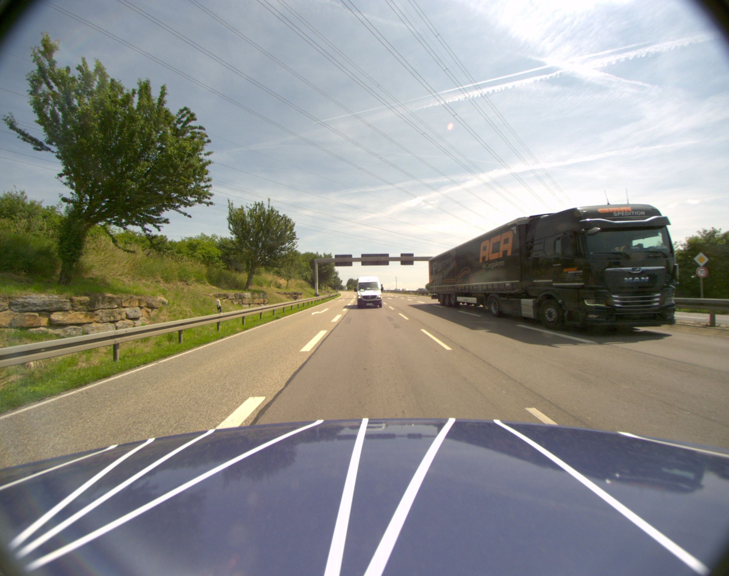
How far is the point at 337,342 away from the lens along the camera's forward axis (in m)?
8.07

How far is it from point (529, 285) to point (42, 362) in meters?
12.5

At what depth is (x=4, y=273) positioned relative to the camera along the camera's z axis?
7292mm

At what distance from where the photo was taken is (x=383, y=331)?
9738 millimetres

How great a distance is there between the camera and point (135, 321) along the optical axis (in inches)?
343

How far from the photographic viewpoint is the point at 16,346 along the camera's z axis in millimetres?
5796

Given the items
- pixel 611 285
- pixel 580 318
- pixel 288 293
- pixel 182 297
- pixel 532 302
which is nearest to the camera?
pixel 611 285

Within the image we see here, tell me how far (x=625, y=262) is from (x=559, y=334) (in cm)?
256

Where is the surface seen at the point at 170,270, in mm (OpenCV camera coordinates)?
(-10638, -1080, 13966)

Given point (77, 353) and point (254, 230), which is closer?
point (77, 353)

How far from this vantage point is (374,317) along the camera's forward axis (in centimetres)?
1453

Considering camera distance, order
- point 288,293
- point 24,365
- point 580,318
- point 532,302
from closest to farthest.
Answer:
point 24,365
point 580,318
point 532,302
point 288,293

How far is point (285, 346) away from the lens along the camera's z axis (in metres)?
7.84

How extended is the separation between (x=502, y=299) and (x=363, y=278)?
1176 cm

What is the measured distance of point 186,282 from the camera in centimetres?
1503

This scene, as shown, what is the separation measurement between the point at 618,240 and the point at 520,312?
363 centimetres

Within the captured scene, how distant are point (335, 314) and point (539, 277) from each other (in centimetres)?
1172

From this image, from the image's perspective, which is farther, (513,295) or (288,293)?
(288,293)

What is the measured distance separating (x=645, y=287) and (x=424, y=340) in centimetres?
580

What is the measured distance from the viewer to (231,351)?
7.33 meters

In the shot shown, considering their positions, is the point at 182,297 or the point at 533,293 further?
the point at 182,297

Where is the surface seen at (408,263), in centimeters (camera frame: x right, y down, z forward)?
(734, -473, 4430)

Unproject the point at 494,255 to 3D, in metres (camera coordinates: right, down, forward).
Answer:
(5.75, -1.60, 11.45)
